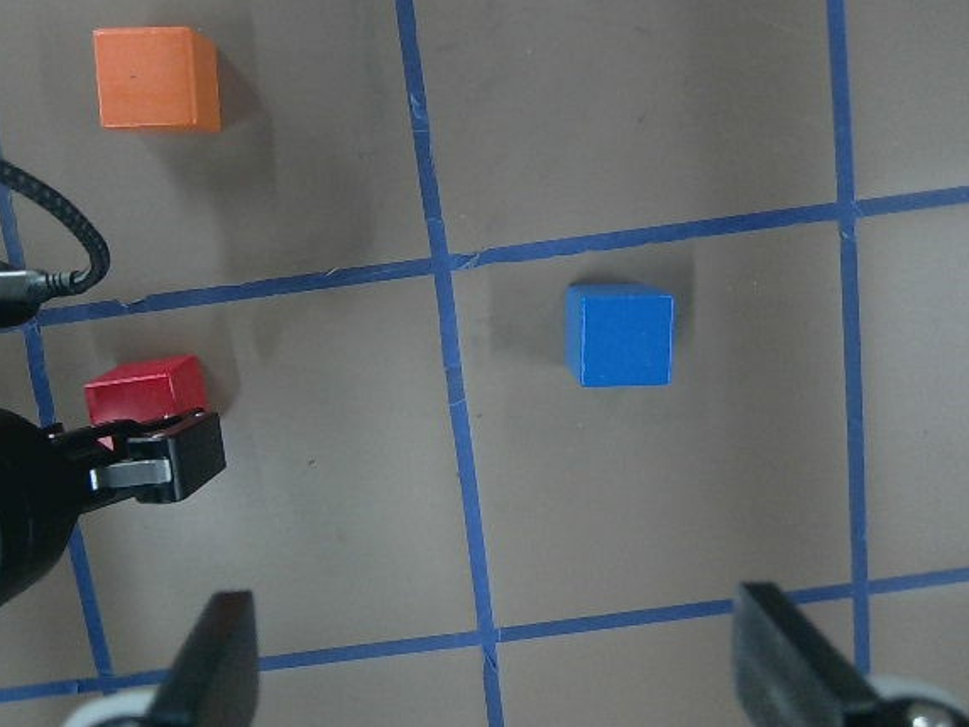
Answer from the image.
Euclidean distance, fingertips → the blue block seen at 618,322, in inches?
10.9 in
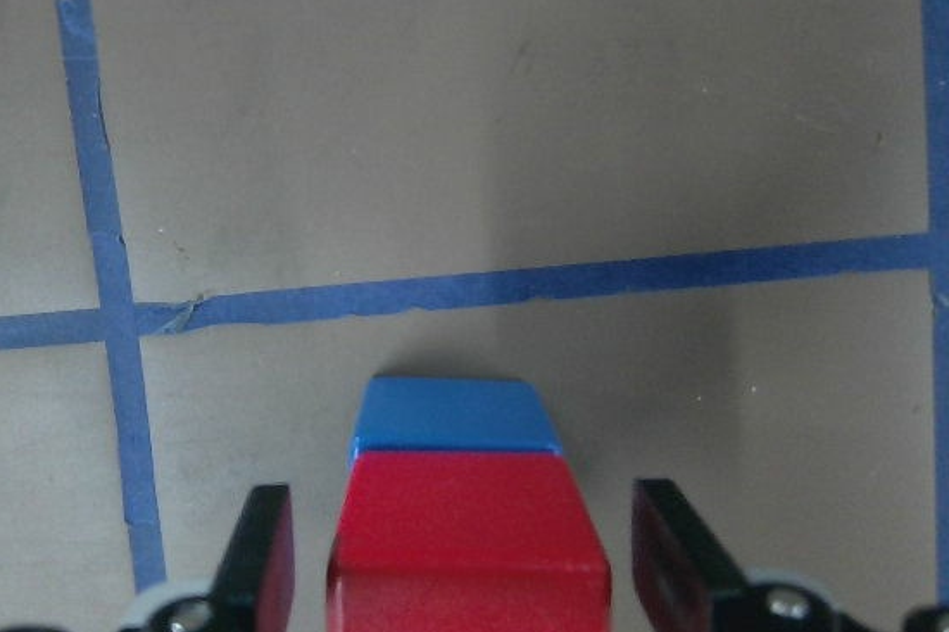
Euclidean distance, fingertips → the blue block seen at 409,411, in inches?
1.8 in
